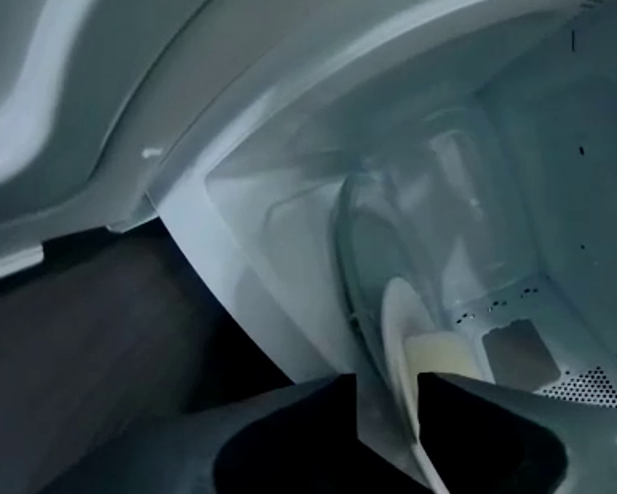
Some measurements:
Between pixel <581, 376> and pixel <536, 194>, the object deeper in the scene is pixel <536, 194>.
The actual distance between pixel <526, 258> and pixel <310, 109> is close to 35.4cm.
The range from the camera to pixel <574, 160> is 11.2cm.
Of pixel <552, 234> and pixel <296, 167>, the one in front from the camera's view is pixel <296, 167>.
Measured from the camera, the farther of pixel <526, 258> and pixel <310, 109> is pixel <526, 258>.
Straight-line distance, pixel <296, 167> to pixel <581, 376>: 30.8cm.
